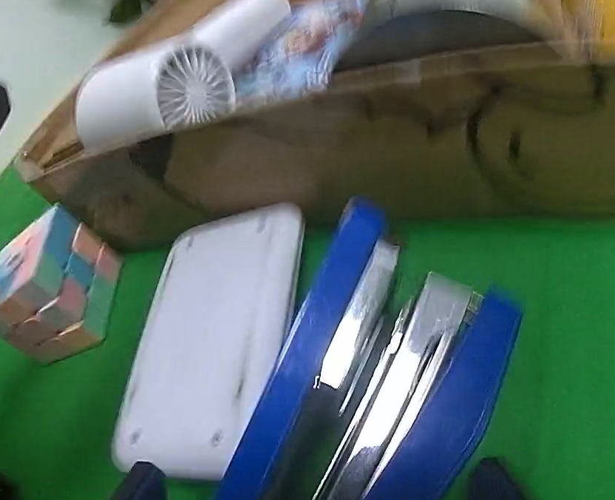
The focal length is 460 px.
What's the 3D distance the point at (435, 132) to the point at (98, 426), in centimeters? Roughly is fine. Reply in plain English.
About 17 cm, straight-line.
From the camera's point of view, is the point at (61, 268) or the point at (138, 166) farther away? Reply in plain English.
The point at (61, 268).
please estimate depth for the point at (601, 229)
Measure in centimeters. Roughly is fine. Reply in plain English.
Depth: 13 cm.
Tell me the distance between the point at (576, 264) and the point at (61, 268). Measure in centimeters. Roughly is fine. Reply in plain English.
Roughly 22 cm in a straight line.
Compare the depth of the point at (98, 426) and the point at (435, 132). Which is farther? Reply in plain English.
That's the point at (98, 426).
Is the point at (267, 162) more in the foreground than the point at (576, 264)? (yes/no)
no
